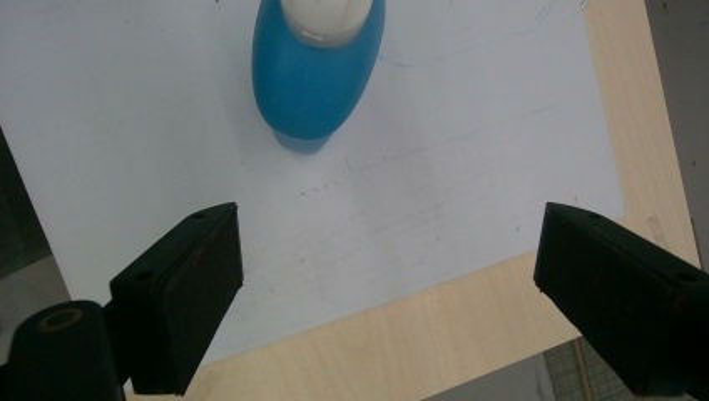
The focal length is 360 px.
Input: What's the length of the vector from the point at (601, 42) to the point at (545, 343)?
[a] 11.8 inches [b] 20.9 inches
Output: [a]
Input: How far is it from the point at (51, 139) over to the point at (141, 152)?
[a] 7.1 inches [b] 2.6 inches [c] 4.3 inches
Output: [b]
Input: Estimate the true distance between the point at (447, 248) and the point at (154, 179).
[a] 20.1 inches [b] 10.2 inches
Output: [b]
